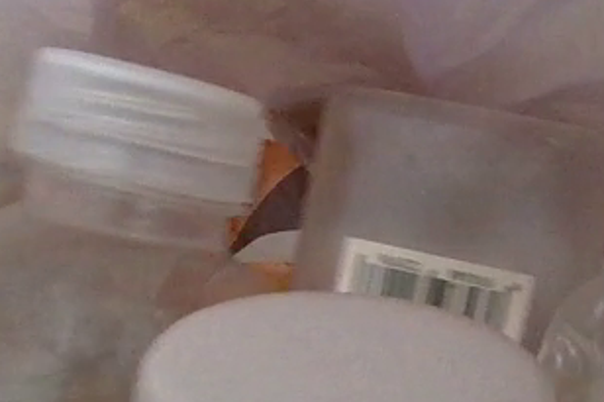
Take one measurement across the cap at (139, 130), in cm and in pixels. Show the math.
Real span: about 2.0 cm
Endpoints: (127, 187), (154, 69)
Apparent span = sqrt((154 - 127)^2 + (187 - 69)^2) = 121 px
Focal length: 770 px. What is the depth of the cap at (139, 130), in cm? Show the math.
Distance from the camera = focal length * real span / apparent span = 770 * 2.0 / 121 = 12.7 cm
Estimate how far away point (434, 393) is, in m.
0.072
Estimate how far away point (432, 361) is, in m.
0.076
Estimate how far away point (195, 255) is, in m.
0.140
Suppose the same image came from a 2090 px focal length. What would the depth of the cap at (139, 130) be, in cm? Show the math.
Distance from the camera = focal length * real span / apparent span = 2090 * 2.0 / 121 = 34.5 cm
